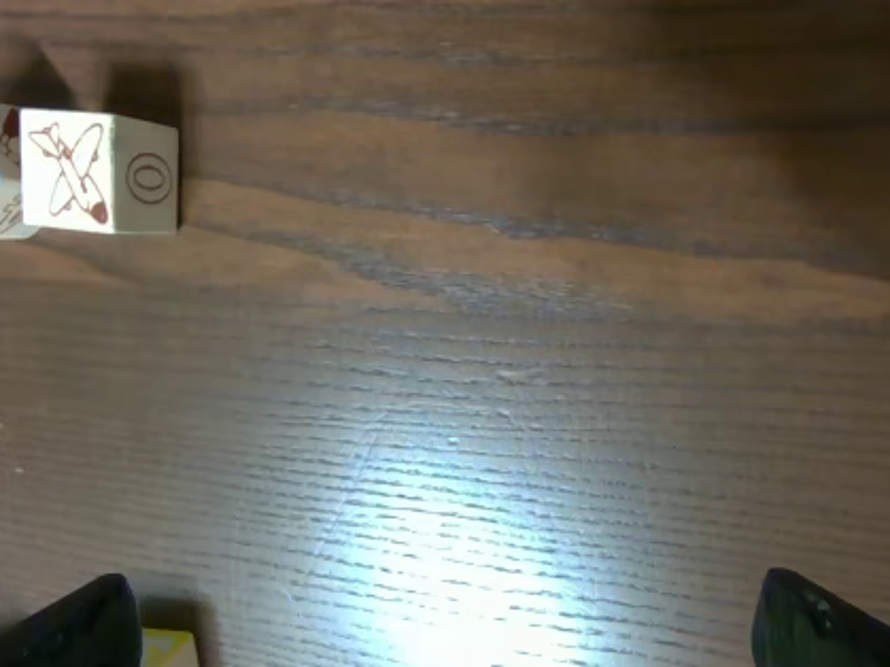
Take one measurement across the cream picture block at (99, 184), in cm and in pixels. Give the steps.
Actual size ≈ 3.0 cm
Edges: (99, 113), (99, 232)
Apparent size = 232 - 113 = 119 px
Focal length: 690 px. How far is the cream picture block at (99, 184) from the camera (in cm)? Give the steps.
Depth = focal length × actual size / apparent size = 690 × 3.0 / 119 = 17.4 cm
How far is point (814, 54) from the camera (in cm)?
15.8
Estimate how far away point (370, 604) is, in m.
0.217
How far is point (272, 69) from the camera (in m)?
0.190
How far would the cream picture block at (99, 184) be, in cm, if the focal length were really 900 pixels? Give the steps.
Depth = focal length × actual size / apparent size = 900 × 3.0 / 119 = 22.7 cm
